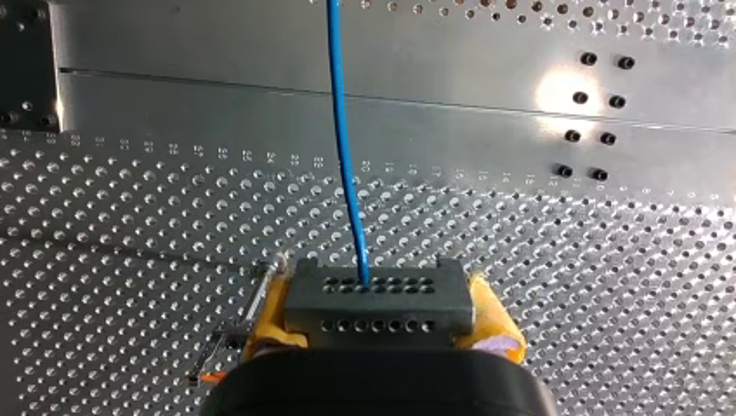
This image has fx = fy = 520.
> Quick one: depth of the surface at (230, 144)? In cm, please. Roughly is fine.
43
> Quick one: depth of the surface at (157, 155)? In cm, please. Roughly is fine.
43
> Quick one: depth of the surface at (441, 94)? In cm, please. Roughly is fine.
42
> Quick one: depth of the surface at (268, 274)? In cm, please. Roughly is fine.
46
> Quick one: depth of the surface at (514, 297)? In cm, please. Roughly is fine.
48
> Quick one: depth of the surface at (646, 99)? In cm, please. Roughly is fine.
42
